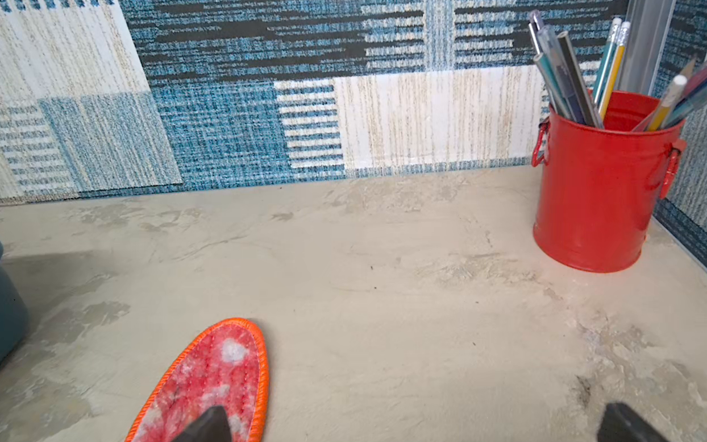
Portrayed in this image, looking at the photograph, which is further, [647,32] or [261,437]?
[647,32]

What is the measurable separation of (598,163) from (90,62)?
538 millimetres

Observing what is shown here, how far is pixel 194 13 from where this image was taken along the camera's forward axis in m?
0.448

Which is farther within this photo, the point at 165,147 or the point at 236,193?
the point at 165,147

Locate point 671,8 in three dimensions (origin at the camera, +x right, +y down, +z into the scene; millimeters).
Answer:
(334, -208, 349)

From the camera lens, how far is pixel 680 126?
0.746 ft

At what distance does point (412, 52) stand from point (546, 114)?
18.1 cm

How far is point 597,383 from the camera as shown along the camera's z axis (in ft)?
0.737

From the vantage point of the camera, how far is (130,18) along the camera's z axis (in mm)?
458

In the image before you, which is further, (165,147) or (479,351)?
(165,147)

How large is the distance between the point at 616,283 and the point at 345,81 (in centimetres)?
35.0

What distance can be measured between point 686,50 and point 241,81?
485 millimetres

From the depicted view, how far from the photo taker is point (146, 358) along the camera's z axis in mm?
299

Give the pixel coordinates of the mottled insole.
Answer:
[207, 397]

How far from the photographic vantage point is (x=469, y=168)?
19.48 inches

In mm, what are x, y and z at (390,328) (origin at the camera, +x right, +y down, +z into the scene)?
(30, 75, 287)

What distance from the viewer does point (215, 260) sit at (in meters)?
0.382

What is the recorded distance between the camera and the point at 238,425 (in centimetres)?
23.7
